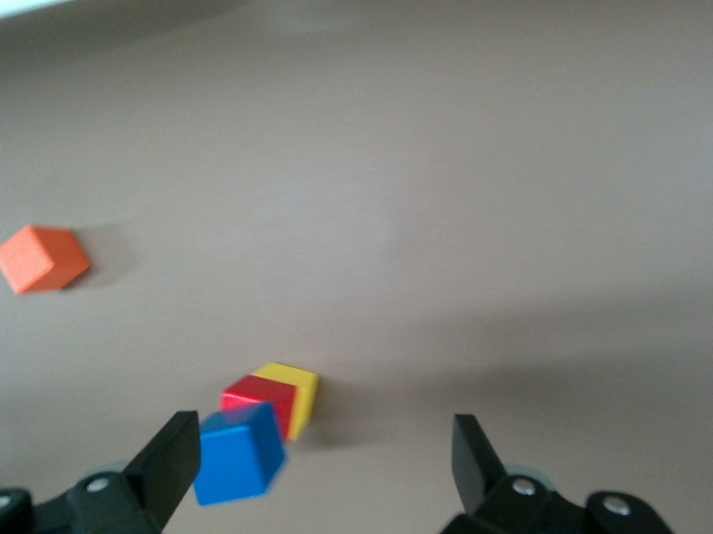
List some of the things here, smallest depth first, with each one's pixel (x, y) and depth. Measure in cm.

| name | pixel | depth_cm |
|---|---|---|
| blue cube | [242, 448] | 26.7 |
| red cube | [250, 389] | 34.1 |
| yellow cube | [305, 382] | 38.9 |
| orange cube | [37, 258] | 40.1 |

